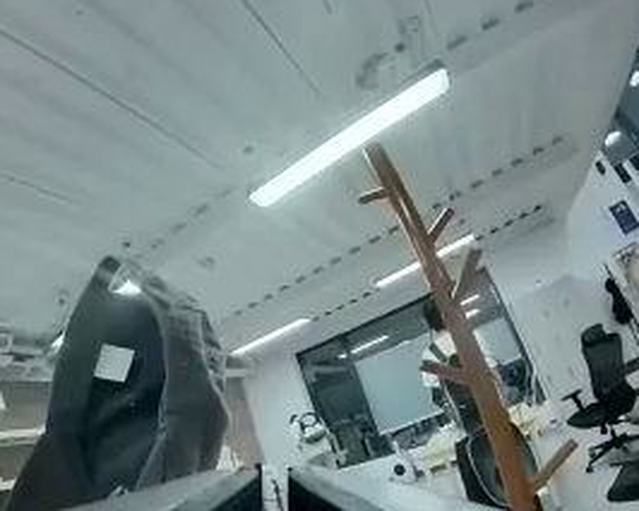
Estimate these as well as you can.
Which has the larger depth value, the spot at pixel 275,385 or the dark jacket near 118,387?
The spot at pixel 275,385
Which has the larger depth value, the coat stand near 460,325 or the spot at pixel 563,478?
The spot at pixel 563,478
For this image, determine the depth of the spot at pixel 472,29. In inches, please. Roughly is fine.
74in
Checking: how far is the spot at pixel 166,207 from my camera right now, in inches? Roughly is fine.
90in
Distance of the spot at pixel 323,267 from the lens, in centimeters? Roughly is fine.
409cm
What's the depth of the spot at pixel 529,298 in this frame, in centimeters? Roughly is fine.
454cm
